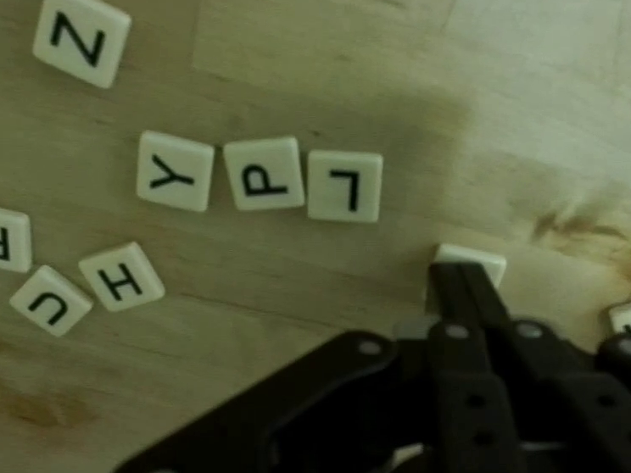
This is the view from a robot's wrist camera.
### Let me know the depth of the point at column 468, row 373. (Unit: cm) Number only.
10.4

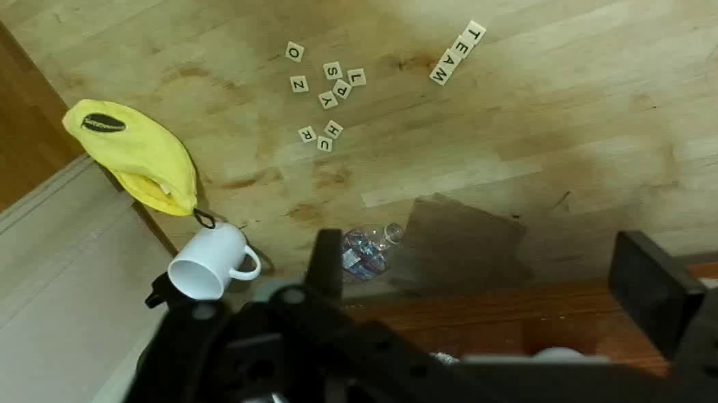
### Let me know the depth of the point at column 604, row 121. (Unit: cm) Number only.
52.0

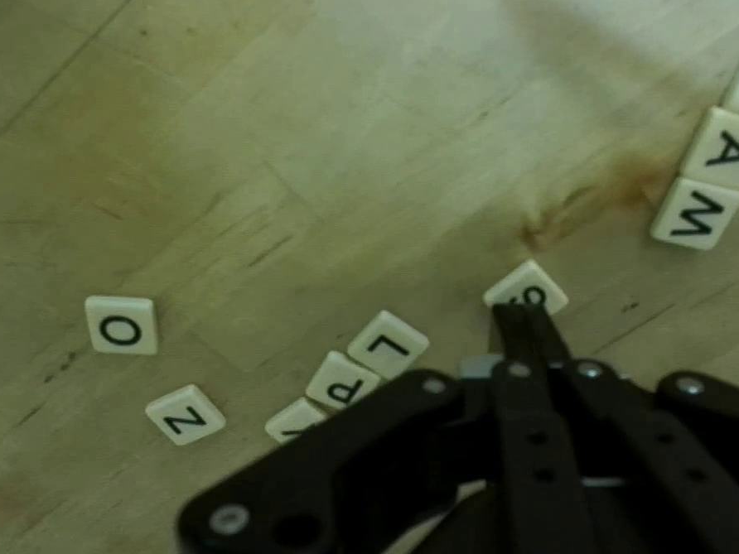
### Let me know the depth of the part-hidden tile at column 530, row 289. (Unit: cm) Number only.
18.0

